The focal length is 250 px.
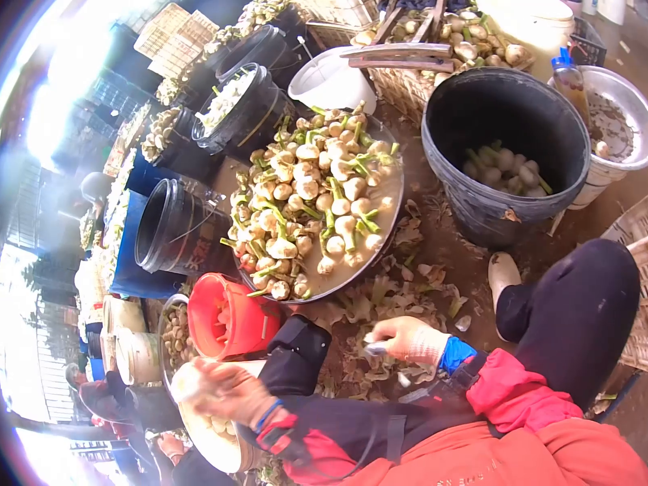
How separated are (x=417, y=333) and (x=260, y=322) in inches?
21.52

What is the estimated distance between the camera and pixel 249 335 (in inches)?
28.48

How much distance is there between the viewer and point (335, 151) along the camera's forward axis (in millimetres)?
618

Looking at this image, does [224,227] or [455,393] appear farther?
[224,227]

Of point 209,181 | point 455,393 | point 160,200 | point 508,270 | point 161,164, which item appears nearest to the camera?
point 455,393

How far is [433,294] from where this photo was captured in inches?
24.10

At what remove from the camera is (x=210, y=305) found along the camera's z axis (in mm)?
823

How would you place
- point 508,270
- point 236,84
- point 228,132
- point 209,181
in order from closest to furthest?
point 508,270, point 228,132, point 236,84, point 209,181

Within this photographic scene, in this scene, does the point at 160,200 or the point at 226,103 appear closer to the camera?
the point at 226,103

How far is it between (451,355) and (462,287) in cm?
35.0

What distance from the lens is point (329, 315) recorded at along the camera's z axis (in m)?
0.690

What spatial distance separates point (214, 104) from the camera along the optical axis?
0.766m

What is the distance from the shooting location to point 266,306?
80.0 cm

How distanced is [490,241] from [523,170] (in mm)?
208

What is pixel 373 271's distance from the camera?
0.726 metres

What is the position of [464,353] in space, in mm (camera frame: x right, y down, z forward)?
(196, 160, 292)

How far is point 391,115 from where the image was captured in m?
0.861

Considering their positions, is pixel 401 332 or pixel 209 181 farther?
pixel 209 181

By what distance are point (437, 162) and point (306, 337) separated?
1.513 feet

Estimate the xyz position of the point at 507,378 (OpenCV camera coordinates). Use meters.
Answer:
(0.221, 0.170, 0.215)

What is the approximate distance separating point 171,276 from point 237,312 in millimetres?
748

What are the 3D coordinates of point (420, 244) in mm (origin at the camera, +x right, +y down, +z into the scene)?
(271, 4, 674)

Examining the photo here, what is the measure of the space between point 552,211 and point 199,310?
100.5cm
